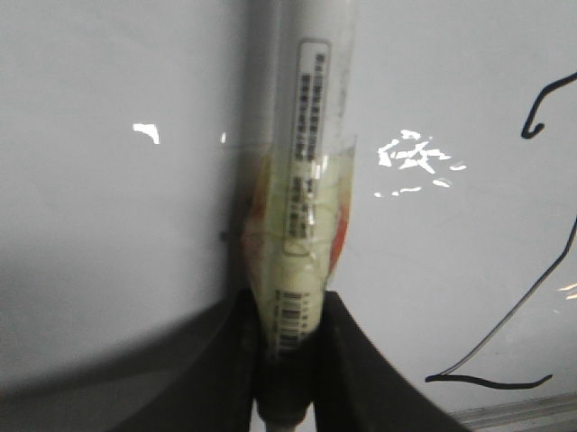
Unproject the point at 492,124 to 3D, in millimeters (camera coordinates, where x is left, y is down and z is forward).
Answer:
(-64, -23, 142)

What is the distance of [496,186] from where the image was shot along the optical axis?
0.150 m

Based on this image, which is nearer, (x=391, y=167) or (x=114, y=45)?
(x=114, y=45)

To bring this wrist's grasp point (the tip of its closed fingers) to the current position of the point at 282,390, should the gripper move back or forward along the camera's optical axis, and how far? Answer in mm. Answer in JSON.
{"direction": "back", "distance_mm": 19}

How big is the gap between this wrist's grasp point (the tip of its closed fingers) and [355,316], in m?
0.037

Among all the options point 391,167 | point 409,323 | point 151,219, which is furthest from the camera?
point 409,323

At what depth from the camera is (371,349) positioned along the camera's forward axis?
8.7cm

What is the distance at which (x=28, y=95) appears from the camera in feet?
0.311

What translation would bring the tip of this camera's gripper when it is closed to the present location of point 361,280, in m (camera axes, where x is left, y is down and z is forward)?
(-0.024, -0.007, 0.026)

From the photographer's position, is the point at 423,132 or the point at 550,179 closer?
the point at 423,132

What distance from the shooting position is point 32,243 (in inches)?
4.08

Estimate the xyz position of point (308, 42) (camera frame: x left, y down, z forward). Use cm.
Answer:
(-0.4, -2.9, 8.4)

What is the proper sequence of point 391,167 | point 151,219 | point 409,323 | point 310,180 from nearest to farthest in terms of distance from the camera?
point 310,180, point 151,219, point 391,167, point 409,323

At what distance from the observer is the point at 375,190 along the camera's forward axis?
13.3 centimetres

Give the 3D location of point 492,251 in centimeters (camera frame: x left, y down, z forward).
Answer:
(-7.2, 1.9, 15.9)

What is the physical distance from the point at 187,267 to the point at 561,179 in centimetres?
13.3

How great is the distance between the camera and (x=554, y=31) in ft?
0.457

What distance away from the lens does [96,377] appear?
117mm

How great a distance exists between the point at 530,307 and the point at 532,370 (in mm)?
34

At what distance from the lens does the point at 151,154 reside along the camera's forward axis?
4.17 inches

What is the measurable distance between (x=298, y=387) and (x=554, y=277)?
128 mm

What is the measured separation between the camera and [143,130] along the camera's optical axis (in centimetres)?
10.3

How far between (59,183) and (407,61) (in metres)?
0.095

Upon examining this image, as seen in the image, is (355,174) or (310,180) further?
(355,174)

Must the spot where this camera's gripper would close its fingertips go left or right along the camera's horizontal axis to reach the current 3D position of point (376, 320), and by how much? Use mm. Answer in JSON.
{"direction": "right", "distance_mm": 30}

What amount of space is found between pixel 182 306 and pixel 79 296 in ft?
0.083

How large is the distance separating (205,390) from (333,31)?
6.7cm
